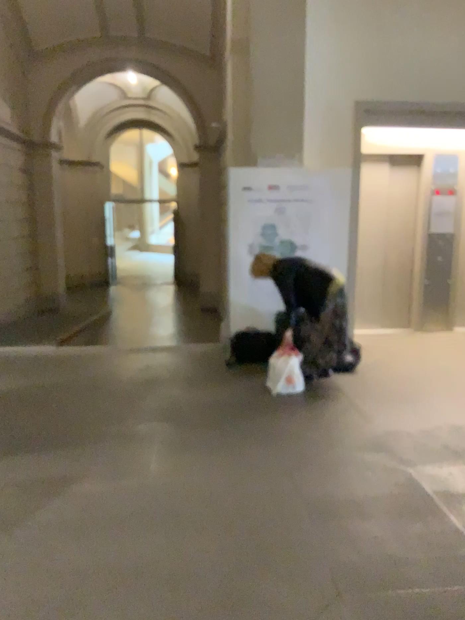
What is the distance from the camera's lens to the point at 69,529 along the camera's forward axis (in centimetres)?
259

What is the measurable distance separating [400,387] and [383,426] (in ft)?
3.12

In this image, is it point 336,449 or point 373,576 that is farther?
point 336,449

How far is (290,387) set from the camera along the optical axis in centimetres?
450

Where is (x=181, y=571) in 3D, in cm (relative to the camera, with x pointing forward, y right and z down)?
(229, -22, 111)

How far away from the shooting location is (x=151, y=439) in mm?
3610

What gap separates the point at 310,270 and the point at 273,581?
290 cm

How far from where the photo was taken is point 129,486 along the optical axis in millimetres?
2986

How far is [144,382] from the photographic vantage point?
4.79m

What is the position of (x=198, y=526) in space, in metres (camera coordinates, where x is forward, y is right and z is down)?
(2.62, -0.16, 1.05)

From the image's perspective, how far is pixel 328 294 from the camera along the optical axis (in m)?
4.64

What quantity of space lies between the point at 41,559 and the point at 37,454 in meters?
1.09

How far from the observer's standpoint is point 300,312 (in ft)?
15.5

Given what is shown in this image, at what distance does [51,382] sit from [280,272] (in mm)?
2238

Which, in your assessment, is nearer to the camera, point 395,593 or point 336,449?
point 395,593

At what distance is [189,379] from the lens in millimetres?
4882

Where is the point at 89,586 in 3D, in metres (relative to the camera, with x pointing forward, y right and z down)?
(2.21, -0.58, 1.13)

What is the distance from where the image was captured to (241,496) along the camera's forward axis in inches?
114

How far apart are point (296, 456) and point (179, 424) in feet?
3.08

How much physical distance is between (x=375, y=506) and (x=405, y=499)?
0.19 meters
